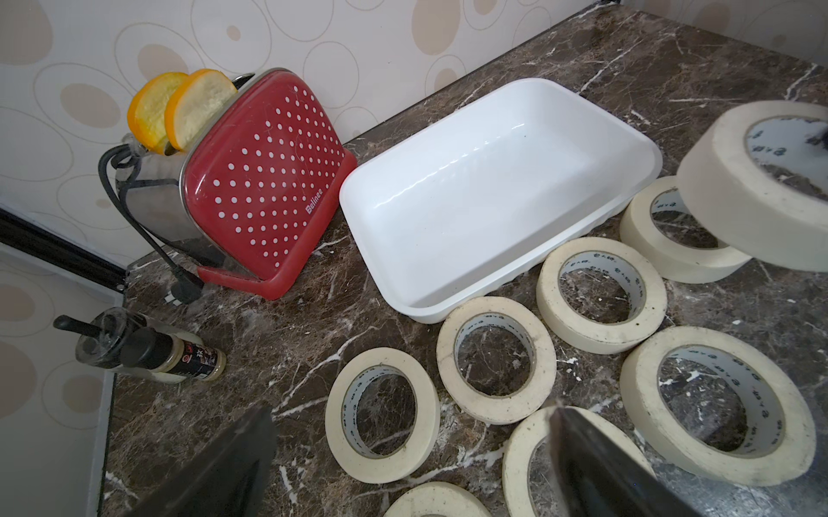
Should the robot plan a wider path for the small seasoning bottle at (153, 350) than for the red polka-dot toaster? No
One statement says the red polka-dot toaster is right of the image centre; another says it is left. Which should be accepted, the first or the second? The second
After a top-bottom mirror of this image, would the small seasoning bottle at (153, 350) sit in the left or right half? Left
Suppose the small seasoning bottle at (153, 350) and the red polka-dot toaster traded containers that were each made to measure. Which would end up with spare room, the red polka-dot toaster or the small seasoning bottle at (153, 350)? The small seasoning bottle
To spot the red polka-dot toaster near the beginning of an edge-to-edge sweep of the photo, should the sweep begin at the left or right edge? Left
